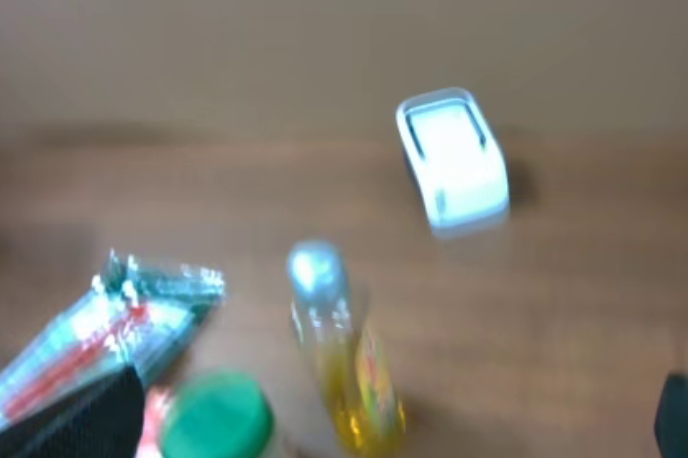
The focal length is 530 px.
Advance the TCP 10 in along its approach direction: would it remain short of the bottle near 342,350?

No

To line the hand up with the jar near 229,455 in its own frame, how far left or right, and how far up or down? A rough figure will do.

Left: 10 cm, then down: 18 cm

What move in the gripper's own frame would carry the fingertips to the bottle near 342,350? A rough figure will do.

Left: 3 cm, then down: 13 cm, then forward: 17 cm

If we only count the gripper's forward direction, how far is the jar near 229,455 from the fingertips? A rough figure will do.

14 cm

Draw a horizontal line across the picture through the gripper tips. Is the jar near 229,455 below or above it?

Below

